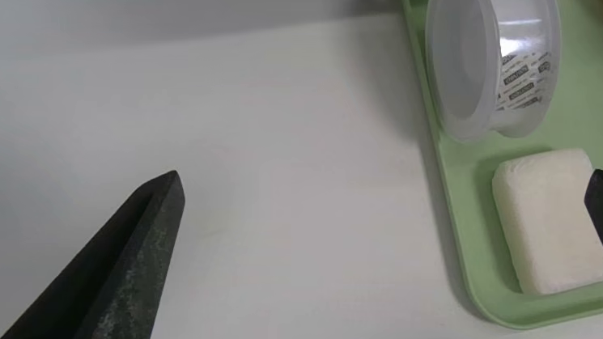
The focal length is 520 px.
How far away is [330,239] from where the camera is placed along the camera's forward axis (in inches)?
12.92

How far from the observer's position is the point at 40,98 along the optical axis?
0.34 metres

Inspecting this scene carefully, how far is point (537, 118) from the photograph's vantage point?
0.922 ft

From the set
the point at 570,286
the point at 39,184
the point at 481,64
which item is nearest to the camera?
the point at 481,64

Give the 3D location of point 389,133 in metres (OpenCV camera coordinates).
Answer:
(0.059, -0.024, 0.346)

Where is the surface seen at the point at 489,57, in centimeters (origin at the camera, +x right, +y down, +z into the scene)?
(9.6, -5.7, 26.3)

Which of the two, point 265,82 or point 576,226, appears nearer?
point 576,226

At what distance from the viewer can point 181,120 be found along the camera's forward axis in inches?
13.54

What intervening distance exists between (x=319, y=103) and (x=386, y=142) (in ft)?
0.17

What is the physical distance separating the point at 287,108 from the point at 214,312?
5.41 inches

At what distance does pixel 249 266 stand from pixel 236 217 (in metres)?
0.03

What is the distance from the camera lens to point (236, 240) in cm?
32.6

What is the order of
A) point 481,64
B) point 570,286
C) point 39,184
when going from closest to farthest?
point 481,64, point 570,286, point 39,184

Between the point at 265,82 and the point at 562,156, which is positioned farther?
the point at 265,82

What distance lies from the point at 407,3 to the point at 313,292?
0.669 feet

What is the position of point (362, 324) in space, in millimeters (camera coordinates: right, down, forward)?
(38, 96, 316)

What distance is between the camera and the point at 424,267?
0.33 m

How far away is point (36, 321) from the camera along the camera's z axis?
0.257 feet

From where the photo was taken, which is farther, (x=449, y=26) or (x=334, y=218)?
(x=334, y=218)

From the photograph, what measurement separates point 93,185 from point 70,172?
0.054 feet

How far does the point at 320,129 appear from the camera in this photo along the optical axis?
0.34 m

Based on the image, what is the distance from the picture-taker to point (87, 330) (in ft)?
0.25

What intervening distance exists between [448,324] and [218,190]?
167 millimetres
